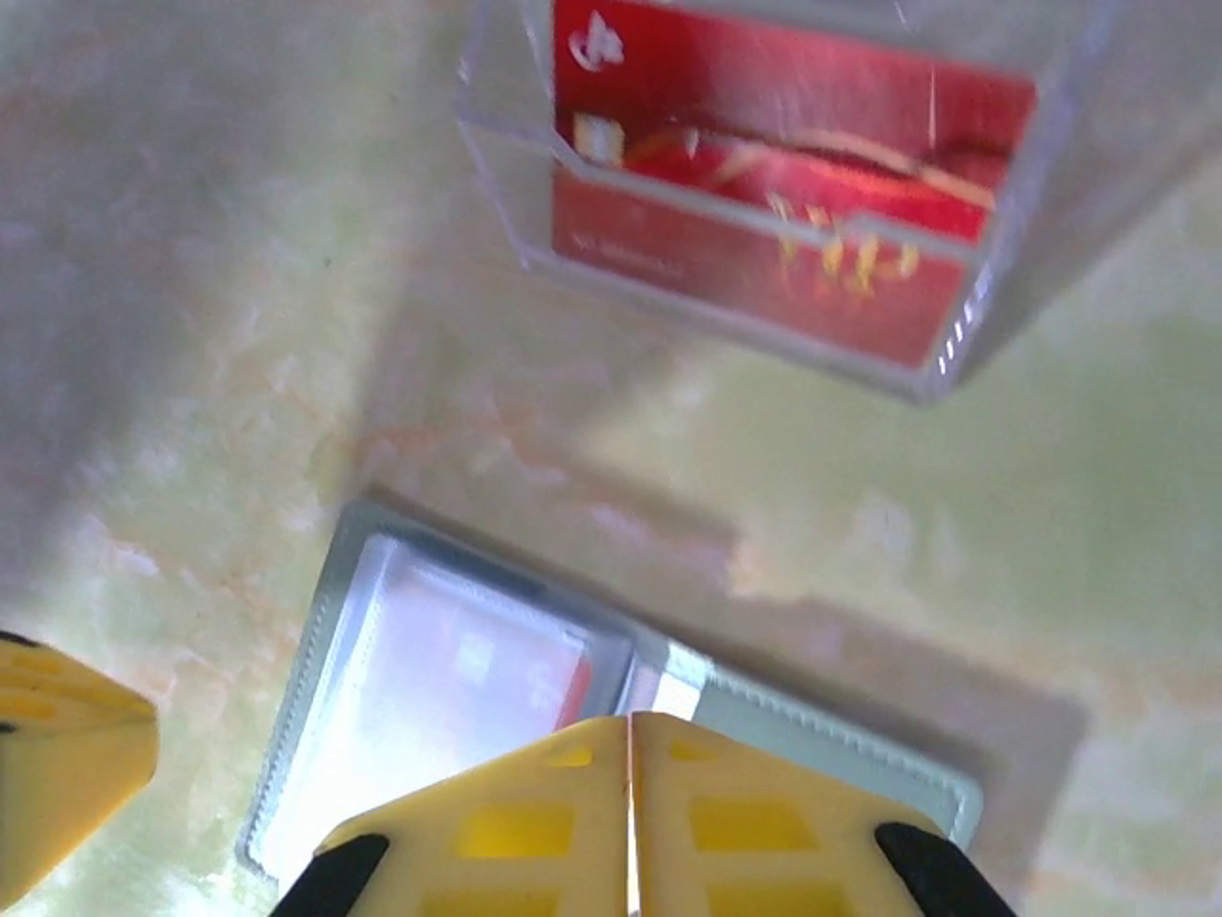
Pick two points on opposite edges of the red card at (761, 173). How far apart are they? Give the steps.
True span ≈ 8.4 cm
Opposite edges: (556, 125), (985, 227)
Span in pixels = √((985 - 556)² + (227 - 125)²) = 441 px
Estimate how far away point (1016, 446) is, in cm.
15.0
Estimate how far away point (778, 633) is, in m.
0.16
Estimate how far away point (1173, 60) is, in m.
0.14
